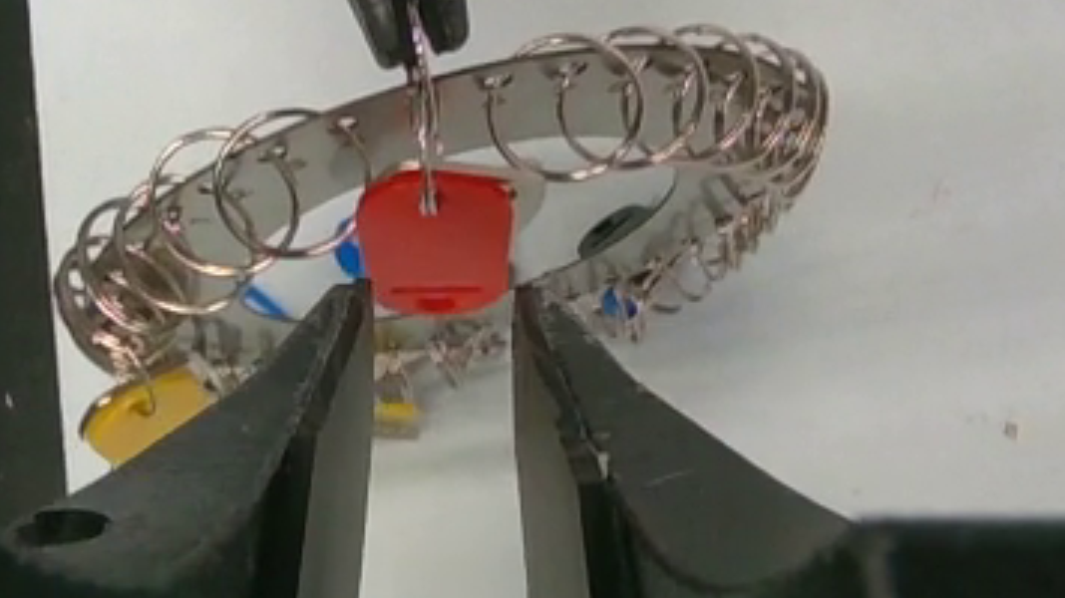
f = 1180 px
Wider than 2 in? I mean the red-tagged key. Nope
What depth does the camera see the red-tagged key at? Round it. 7 in
